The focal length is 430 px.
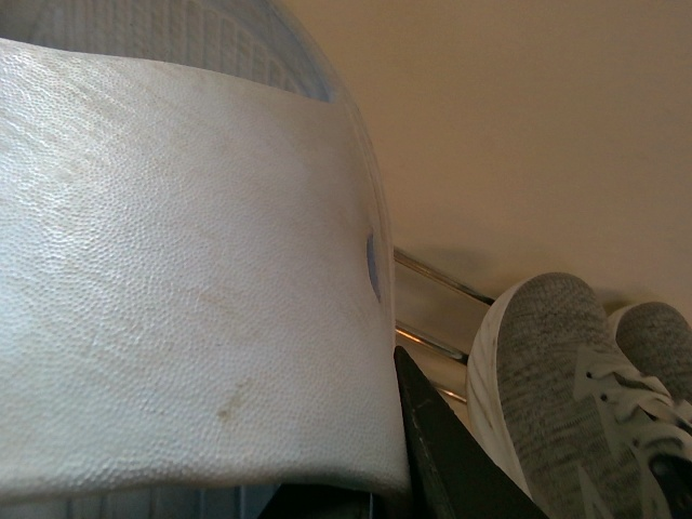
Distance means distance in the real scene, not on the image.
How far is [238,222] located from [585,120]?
25.8 centimetres

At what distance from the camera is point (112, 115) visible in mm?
65

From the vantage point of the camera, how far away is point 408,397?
0.075 metres

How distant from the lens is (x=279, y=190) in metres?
0.072

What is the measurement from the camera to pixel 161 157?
6.5 centimetres

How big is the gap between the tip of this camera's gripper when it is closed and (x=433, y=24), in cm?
20.7

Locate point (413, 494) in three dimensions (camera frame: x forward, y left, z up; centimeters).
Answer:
(6.6, -1.0, -3.5)

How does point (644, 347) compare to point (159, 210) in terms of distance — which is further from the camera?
point (644, 347)

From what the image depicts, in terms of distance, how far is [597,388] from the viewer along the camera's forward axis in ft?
0.702

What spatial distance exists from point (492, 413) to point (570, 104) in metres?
0.183

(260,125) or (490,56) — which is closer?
(260,125)

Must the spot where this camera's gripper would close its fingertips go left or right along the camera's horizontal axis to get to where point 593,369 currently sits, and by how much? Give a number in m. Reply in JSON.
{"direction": "right", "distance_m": 0.121}

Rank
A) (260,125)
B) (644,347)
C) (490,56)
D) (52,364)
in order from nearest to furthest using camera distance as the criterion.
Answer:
(52,364) → (260,125) → (490,56) → (644,347)

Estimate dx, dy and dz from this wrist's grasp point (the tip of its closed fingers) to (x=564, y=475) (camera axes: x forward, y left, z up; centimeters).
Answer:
(10.2, -9.6, -7.8)

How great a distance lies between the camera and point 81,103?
0.213ft

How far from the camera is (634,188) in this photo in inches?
11.02

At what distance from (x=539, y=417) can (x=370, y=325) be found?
187 millimetres

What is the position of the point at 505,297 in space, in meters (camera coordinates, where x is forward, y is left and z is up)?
(0.285, -0.105, -0.022)

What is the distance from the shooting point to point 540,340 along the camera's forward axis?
25.0 centimetres

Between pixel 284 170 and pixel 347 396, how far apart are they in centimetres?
4.0

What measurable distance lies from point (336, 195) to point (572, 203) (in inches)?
10.62

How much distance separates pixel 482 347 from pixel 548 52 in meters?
0.172

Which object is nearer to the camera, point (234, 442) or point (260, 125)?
point (234, 442)

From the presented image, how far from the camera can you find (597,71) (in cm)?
23.2

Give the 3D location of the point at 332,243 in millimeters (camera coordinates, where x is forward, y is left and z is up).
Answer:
(77, 2, 4)

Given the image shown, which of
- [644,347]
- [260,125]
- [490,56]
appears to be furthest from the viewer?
[644,347]

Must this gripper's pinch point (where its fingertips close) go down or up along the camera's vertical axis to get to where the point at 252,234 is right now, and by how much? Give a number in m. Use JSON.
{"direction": "up", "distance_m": 0.027}
